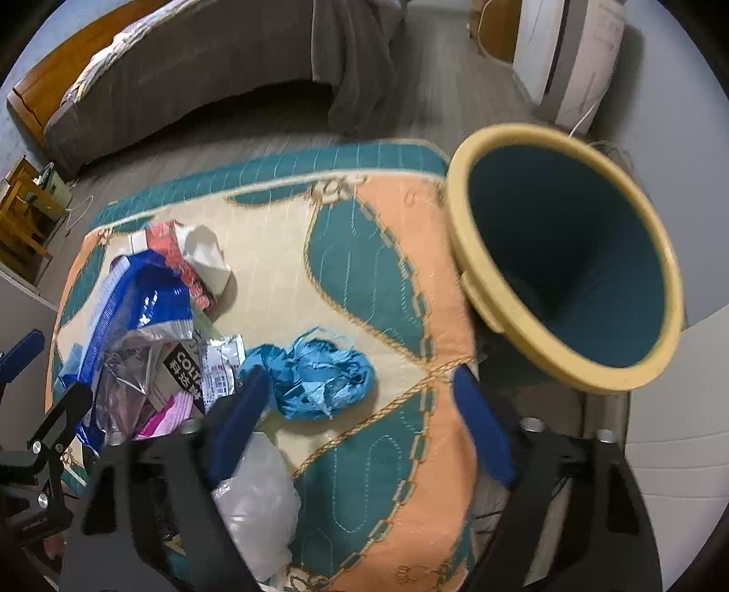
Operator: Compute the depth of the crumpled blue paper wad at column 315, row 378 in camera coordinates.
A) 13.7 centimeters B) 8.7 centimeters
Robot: A
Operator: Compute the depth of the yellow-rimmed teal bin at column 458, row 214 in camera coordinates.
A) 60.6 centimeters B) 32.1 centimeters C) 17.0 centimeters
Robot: C
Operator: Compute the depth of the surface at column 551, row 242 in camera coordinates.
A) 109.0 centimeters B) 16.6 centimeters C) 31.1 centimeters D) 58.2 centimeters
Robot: C
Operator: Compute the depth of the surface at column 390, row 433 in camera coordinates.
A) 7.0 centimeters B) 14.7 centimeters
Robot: B
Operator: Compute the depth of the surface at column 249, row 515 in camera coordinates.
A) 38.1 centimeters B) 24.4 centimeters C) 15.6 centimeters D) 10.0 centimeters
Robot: D
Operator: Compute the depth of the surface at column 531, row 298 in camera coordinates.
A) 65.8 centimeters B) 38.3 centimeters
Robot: B
